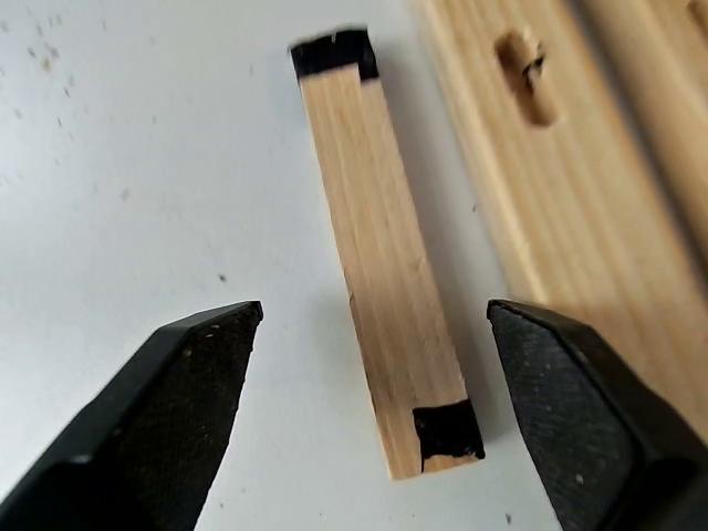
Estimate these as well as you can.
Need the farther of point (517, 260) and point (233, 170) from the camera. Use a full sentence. Depth comparison of point (517, 260) and point (233, 170): the farther is point (233, 170).
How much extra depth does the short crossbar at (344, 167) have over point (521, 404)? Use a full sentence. The distance from the camera to the short crossbar at (344, 167) exceeds that to point (521, 404) by 2.5cm.
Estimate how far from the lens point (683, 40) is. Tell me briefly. In this image, the depth of point (683, 40) is roughly 9.3cm.
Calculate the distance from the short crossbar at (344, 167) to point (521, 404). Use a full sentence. The actual distance between the short crossbar at (344, 167) and point (521, 404) is close to 8.4cm.
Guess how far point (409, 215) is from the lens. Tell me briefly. The image puts point (409, 215) at a depth of 10.3cm.
